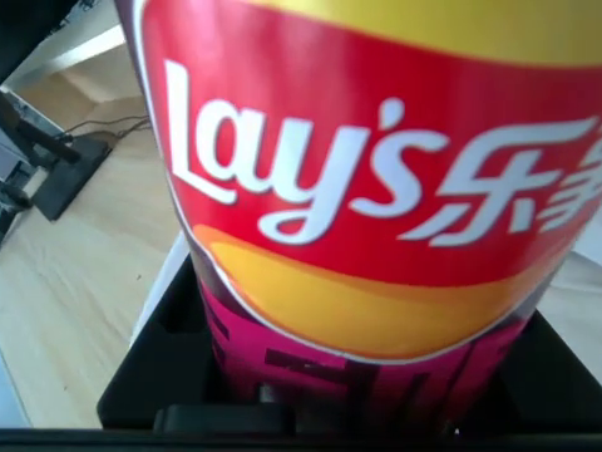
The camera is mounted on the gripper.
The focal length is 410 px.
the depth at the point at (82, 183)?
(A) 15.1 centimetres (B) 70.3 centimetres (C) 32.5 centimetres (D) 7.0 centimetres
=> B
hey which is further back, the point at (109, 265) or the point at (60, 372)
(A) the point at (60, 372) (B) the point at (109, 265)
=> B
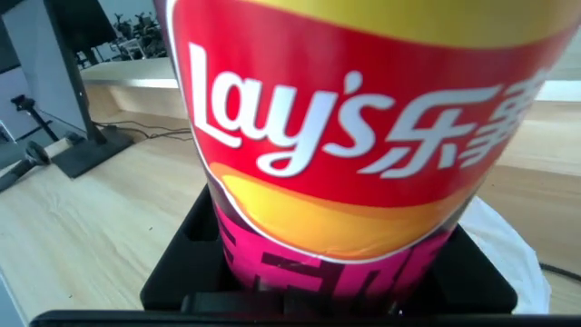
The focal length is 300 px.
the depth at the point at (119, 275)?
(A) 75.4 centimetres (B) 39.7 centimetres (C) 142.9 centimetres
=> B
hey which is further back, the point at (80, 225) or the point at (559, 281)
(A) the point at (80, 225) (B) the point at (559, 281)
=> A
